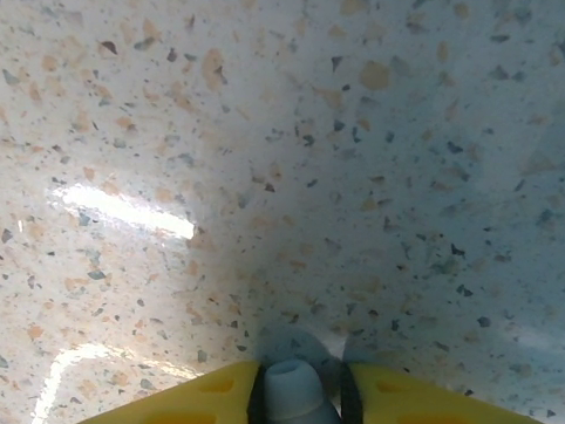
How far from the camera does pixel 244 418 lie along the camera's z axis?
0.066 m

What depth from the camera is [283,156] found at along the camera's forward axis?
0.074m

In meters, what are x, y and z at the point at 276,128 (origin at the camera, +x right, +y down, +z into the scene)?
(-0.001, -0.013, 0.072)

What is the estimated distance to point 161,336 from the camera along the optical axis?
3.64 inches

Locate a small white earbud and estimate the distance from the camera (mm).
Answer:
(297,415), 80 mm

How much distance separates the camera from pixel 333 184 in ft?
0.244

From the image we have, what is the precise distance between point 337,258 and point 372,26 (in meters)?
0.038

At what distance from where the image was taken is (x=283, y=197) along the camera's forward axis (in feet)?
0.251

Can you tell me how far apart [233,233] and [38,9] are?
0.150 ft

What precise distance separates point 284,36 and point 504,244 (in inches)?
1.91

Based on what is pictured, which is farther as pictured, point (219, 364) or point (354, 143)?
point (219, 364)

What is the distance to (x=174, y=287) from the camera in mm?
87

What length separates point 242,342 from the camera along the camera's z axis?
9.0cm

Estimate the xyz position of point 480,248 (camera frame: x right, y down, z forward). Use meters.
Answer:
(0.033, 0.006, 0.076)

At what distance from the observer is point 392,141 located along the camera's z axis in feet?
0.231

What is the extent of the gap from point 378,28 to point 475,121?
0.065 feet

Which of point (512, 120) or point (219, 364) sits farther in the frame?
point (219, 364)
